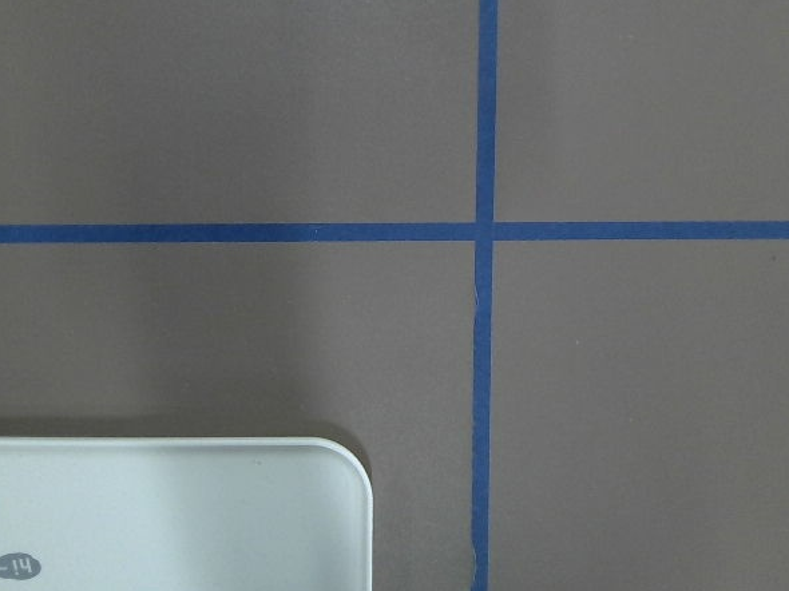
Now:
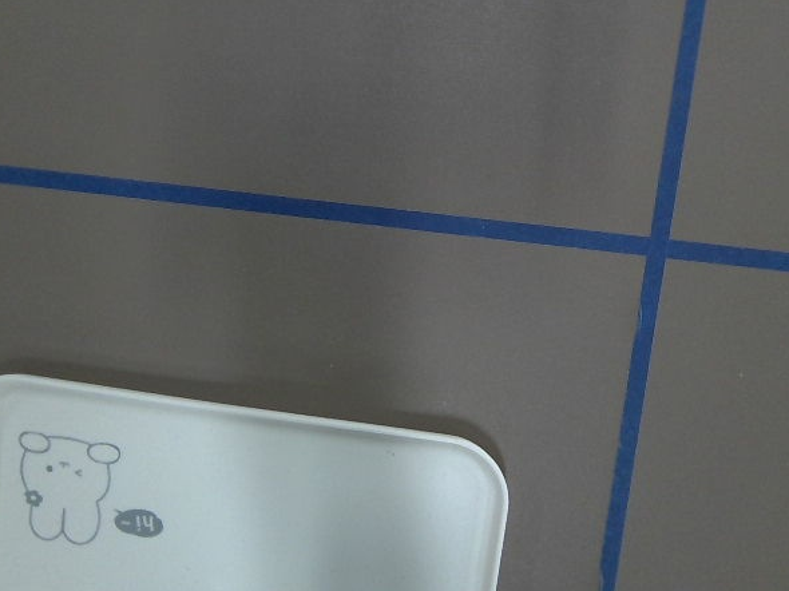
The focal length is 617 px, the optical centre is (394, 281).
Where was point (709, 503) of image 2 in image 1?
[565, 466]
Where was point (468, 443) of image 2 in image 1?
[326, 441]
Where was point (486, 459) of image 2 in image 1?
[345, 454]
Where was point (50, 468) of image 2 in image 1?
out of view
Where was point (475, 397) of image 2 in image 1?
[331, 397]
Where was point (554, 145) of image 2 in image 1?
[372, 144]
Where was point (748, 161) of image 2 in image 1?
[556, 140]
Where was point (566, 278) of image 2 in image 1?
[402, 272]
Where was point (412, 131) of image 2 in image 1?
[233, 146]
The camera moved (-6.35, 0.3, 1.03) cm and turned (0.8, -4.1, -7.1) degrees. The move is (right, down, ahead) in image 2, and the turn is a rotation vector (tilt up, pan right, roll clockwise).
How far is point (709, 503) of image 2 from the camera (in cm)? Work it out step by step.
In image 1: (565, 466)
Lens distortion: small
Corrected for the turn = (565, 466) rotated by (-0.8, 4.1, 7.1) degrees = (589, 503)
Shift in x = 589 - 709 = -120 px
Pixels from centre = 589 - 394 = 195 px
Depth = (focal length · move right - pixels from centre · move ahead) / shift = (617 · (-6.35) - 195 · 1.03) / (-120) = (-3917.95 - 200.85) / (-120) = -4118.8 / (-120) = 34.3 cm
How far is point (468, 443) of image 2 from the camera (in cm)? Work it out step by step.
In image 1: (326, 441)
Lens distortion: small
Corrected for the turn = (326, 441) rotated by (-0.8, 4.1, 7.1) degrees = (350, 442)
Shift in x = 350 - 468 = -118 px
Pixels from centre = 350 - 394 = -44 px
Depth = (focal length · move right - pixels from centre · move ahead) / shift = (617 · (-6.35) - (-44) · 1.03) / (-118) = (-3917.95 - (-45.32)) / (-118) = -3872.63 / (-118) = 32.8 cm
